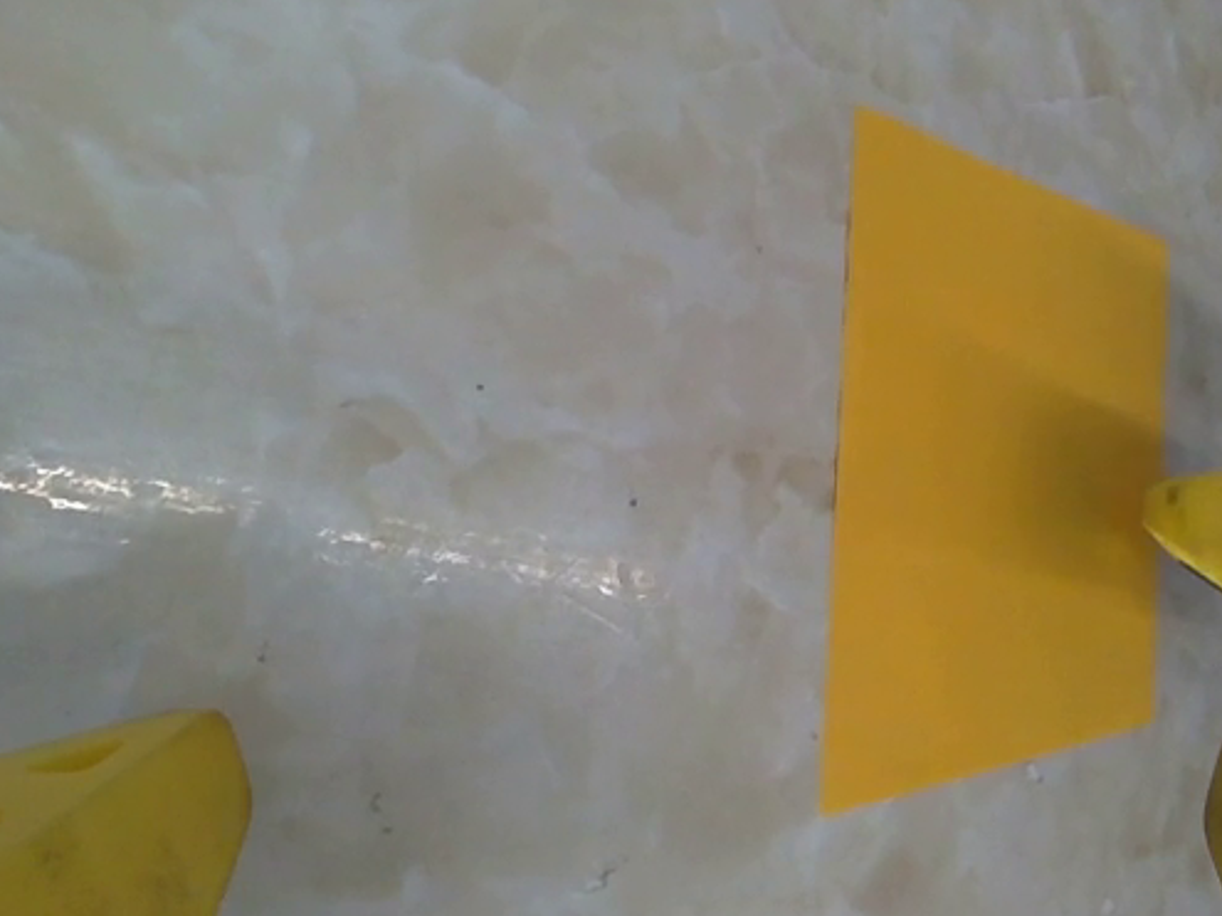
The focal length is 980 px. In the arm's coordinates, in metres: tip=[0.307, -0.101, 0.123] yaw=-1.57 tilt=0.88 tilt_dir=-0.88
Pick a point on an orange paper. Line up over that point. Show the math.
Orange paper: pixel (1008, 309)
Where the gripper would land: (309, 629)
Error right in the image ≈ 0.221 m
Error up in the image ≈ 0.084 m
Image right, in the arm's axes = (cos(yaw), sin(yaw)) = (cos(-1.57), sin(-1.57)) = (0.001, -1.000)
Image up, in the arm's axes = (-sin(yaw), cos(yaw)) = (1.000, 0.001)
Move = error right × image right + error up × image up = 0.221 × (0.001, -1.000) + 0.084 × (1.000, 0.001) = (0.084, -0.221) m
Target = tip + move = (0.307, -0.101) + (0.084, -0.221) = (0.391, -0.322) m
Length of the move = √(0.084² + (-0.221)²) = 0.236 m
Lined up to begin with (within 0.02 m)? 0.236 ≥ 0.02, so no
